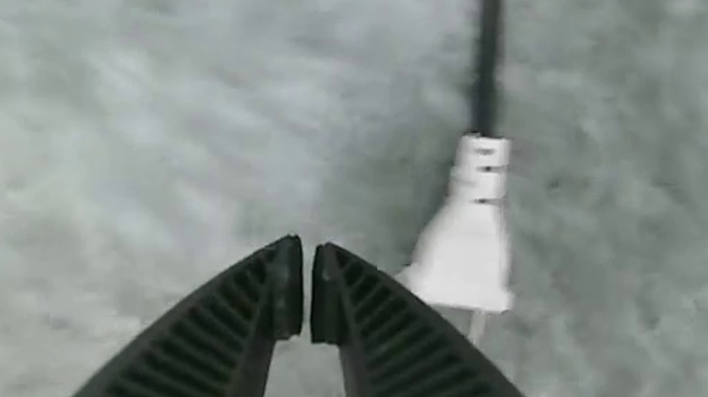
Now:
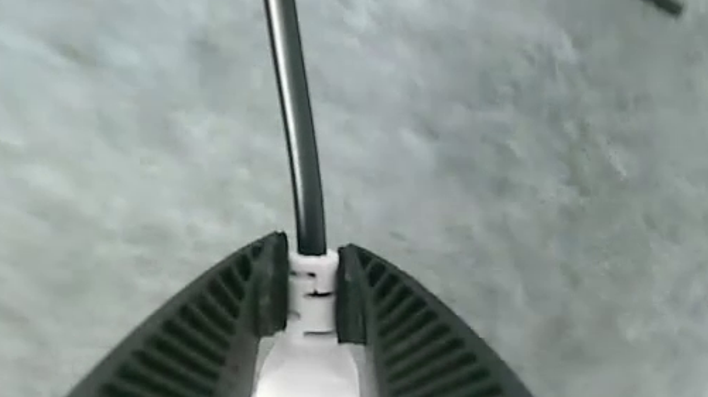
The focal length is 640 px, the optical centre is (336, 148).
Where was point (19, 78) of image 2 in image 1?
out of view
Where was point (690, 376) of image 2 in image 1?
out of view
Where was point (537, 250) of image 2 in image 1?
[600, 280]
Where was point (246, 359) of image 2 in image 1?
on the gripper
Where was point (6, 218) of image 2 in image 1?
out of view
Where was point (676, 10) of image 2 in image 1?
out of view
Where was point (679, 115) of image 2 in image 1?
out of view
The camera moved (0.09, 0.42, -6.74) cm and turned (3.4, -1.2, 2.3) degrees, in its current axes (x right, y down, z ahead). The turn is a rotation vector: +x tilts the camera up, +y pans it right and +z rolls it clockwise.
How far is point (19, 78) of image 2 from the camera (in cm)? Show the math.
In image 1: out of view, so can't triangulate
Depth by eye ≈ 20.4 cm
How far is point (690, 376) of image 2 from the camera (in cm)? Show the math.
In image 1: out of view, so can't triangulate
Depth by eye ≈ 24.2 cm
